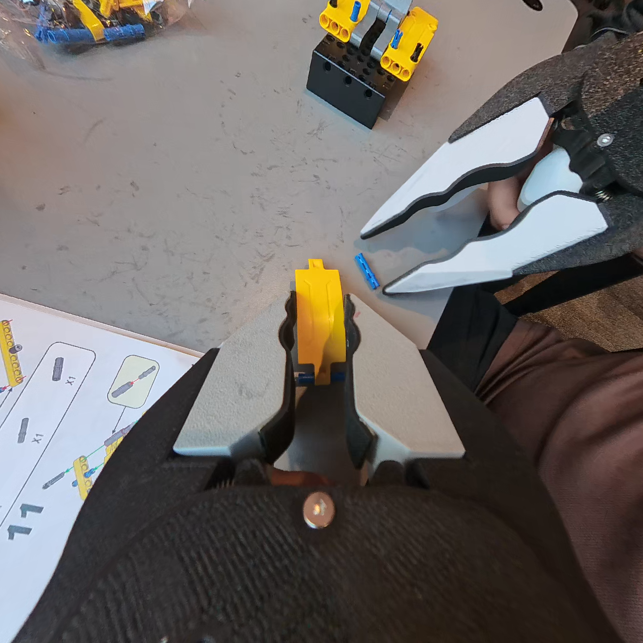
Which is closer to the camera if you compare the blue pin at (306, 378) and the spot at (227, 202)?
The blue pin at (306, 378)

Say the depth of the grey table at (156, 195). Round it.
15cm

Is the open instruction booklet at (52, 400) set back farther from the camera than the black perforated block at (342, 81)? Write 1 for yes and 0 for no.
0

Give me the range from the camera to the spot at (302, 120). Round it.
19cm

how far away is the spot at (611, 311) from the camera in this shot
Round it.
123cm

What's the depth to the spot at (261, 345)? Round it.
10cm

What's the z-distance of the spot at (320, 479) from the camera? Round it.
13cm

